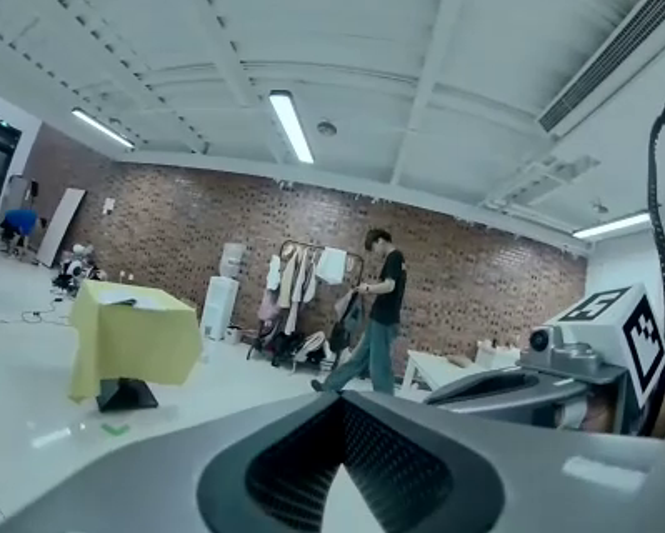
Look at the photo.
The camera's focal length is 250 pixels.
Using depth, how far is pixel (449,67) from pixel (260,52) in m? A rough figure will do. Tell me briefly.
About 1.6 m, straight-line.
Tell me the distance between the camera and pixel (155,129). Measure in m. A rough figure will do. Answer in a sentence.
I'd say 3.5 m.
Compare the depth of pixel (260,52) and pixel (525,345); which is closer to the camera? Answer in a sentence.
Pixel (260,52) is nearer the lens.
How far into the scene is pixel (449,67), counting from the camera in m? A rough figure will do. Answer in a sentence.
The camera is 1.5 m from pixel (449,67).
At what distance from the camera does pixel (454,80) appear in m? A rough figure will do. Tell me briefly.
1.7 m or so.
